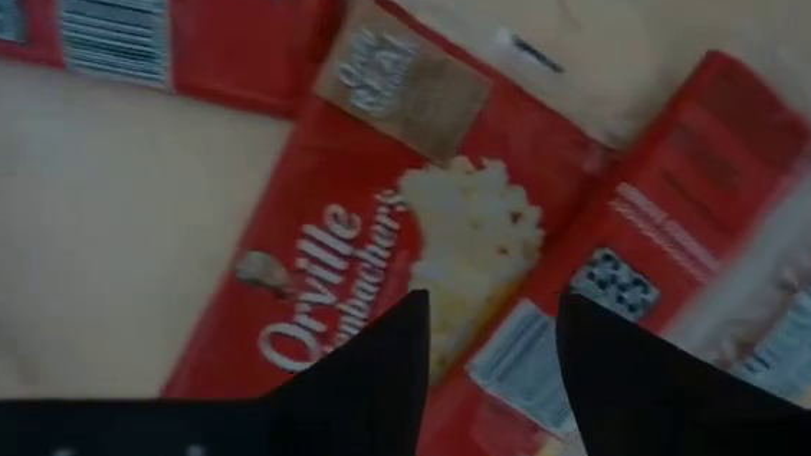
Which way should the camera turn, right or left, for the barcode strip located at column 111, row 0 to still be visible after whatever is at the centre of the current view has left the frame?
left

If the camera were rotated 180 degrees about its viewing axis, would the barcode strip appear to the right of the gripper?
yes

